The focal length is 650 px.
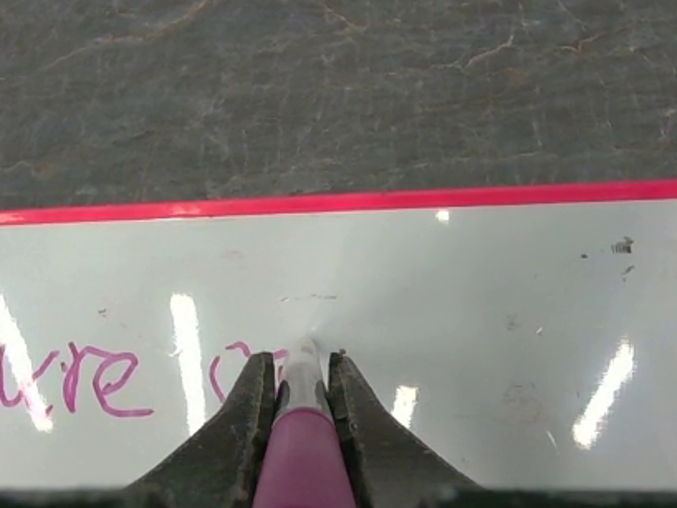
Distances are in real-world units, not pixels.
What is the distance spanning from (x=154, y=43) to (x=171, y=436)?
1.456 feet

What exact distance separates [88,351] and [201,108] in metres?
0.326

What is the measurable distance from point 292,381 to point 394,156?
33.7 centimetres

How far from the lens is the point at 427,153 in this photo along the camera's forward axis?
1.482 feet

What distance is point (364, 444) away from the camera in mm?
93

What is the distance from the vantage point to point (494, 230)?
8.26 inches

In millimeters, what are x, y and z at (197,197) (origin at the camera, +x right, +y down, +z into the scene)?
(-106, -42, 487)

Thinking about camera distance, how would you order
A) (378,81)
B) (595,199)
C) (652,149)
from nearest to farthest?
(595,199) < (652,149) < (378,81)

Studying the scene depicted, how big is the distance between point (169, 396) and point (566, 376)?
0.141 metres

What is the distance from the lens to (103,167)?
527mm

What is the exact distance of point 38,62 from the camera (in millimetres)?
620

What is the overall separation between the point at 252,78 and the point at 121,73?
13.4 cm

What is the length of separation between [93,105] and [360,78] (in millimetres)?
241

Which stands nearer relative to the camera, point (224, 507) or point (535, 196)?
point (224, 507)

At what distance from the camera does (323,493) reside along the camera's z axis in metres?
0.076

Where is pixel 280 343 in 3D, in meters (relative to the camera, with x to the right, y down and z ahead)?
(-0.021, 0.032, 0.228)

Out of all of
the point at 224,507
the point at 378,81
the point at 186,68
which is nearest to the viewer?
the point at 224,507

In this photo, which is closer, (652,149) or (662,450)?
(662,450)

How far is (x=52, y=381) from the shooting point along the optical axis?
24.8cm

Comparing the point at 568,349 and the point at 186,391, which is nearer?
the point at 568,349

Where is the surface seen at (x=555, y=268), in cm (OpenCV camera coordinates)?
(6.8, 0.5, 20.7)

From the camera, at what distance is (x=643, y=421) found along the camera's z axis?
8.03 inches

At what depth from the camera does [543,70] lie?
46.0 cm
